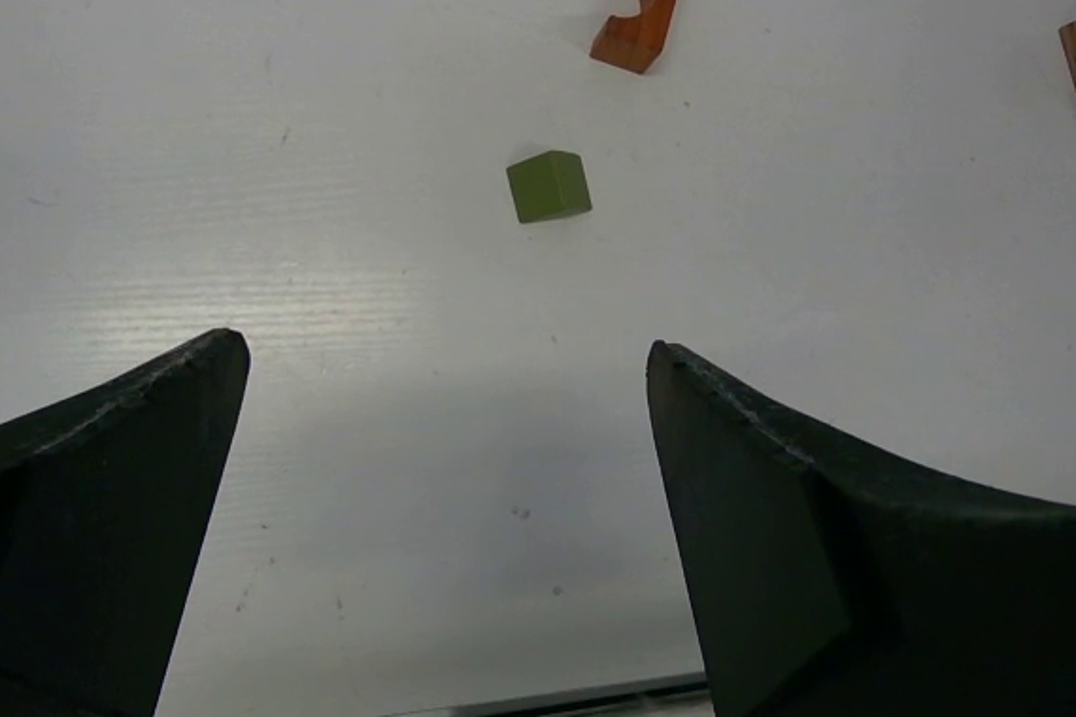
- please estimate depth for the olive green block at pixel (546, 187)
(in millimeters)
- 356 millimeters
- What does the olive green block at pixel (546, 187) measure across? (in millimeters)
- 39 millimeters
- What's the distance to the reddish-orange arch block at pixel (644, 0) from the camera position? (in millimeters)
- 382 millimeters
